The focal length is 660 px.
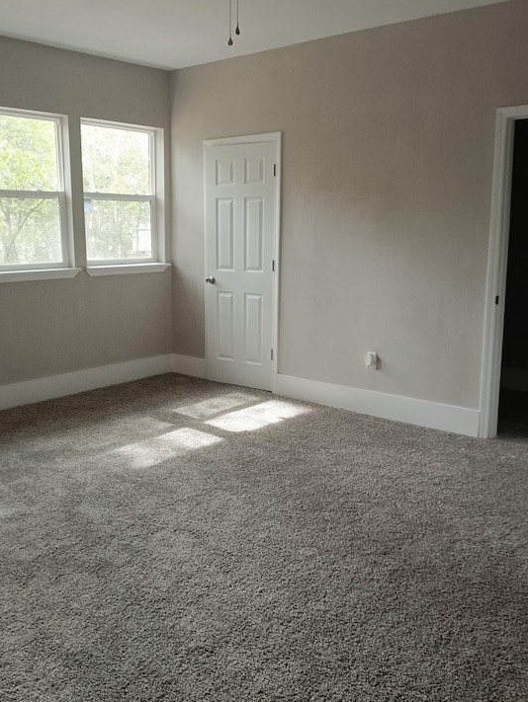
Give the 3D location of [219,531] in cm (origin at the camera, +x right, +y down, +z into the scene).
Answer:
(-21, 85, 311)

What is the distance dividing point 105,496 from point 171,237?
3250 mm

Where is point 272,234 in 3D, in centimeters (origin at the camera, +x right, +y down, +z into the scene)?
(7, -95, 539)

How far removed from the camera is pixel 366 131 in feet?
15.5

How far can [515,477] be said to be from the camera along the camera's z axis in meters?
3.84

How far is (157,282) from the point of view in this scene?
612cm

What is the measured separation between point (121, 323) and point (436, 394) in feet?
9.21

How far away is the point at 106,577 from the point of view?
2.70 metres

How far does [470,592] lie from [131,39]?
4.27 m

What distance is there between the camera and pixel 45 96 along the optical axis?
5.01 meters

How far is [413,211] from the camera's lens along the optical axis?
4573 millimetres

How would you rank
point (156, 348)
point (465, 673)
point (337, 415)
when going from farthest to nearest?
point (156, 348), point (337, 415), point (465, 673)

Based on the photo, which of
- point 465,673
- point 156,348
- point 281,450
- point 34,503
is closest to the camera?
point 465,673

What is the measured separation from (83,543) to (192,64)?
426 cm

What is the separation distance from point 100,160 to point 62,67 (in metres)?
0.78

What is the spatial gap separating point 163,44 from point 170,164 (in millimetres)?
1266

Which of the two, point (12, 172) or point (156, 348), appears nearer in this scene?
point (12, 172)

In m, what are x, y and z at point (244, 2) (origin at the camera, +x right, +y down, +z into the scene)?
(-0.12, -2.10, 3.95)

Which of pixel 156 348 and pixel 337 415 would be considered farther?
pixel 156 348

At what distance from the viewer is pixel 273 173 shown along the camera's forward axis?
208 inches

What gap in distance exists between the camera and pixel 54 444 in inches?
168

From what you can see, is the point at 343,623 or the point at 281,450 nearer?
the point at 343,623

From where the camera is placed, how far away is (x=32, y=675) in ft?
6.92
